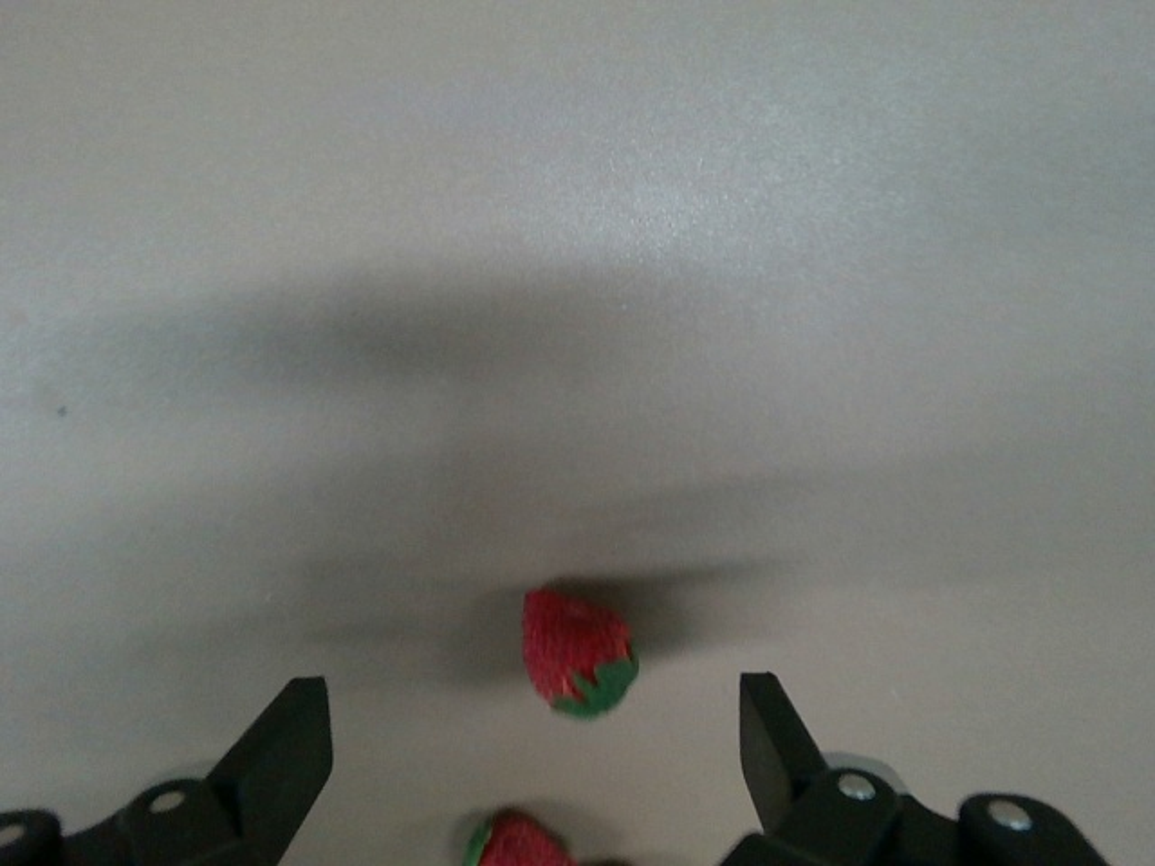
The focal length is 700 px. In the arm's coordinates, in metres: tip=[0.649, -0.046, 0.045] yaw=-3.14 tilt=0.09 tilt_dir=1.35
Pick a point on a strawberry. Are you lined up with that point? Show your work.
Strawberry: at (574, 641)
Spot straight below the gripper: (547, 607)
Error right in the image ~ 0.009 m
Error up in the image ~ -0.005 m
Image right, in the arm's axes = (cos(yaw), sin(yaw)) = (cos(-3.14), sin(-3.14)) = (-1.000, -0.002)
Image up, in the arm's axes = (-sin(yaw), cos(yaw)) = (0.002, -1.000)
Move = error right * image right + error up * image up = 0.009 * (-1.000, -0.002) + (-0.005) * (0.002, -1.000) = (-0.009, 0.005) m
Target = tip + move = (0.649, -0.046) + (-0.009, 0.005) = (0.640, -0.041) m
Length of the move = sqrt((-0.009)**2 + 0.005**2) = 0.010 m
Lined up (within 0.02 m)? 0.010 < 0.02, so yes
